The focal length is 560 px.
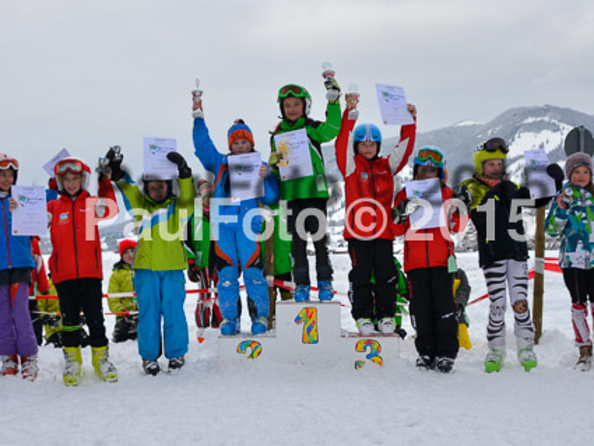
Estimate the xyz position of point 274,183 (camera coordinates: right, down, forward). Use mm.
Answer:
(-241, -424, 6011)

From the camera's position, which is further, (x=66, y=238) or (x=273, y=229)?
(x=273, y=229)

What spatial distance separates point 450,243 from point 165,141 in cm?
306

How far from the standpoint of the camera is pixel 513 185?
586 cm

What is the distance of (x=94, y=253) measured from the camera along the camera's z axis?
5.52 metres

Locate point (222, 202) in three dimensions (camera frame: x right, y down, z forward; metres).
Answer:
(-0.79, -0.22, 5.91)

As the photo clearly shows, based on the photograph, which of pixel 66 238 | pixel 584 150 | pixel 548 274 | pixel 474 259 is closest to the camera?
pixel 66 238

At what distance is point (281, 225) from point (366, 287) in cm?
137

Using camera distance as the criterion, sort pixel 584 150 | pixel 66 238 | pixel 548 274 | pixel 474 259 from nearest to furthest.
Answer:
pixel 66 238 < pixel 584 150 < pixel 548 274 < pixel 474 259

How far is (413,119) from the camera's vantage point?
18.7 feet

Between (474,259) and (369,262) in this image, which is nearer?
(369,262)

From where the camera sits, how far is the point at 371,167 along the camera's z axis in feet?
19.1

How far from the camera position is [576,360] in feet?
19.4

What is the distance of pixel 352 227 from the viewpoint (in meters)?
5.67

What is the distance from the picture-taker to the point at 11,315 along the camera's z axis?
227 inches

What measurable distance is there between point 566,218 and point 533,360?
1495mm

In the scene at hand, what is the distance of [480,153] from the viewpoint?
6030 mm

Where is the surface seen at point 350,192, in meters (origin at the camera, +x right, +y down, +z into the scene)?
(0.56, -0.32, 5.80)

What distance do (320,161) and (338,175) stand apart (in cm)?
41

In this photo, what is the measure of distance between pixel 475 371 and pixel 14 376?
466 centimetres

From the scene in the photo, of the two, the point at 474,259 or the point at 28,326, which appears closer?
the point at 28,326

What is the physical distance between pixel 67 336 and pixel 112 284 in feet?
12.9

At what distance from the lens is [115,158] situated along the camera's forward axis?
18.4 feet
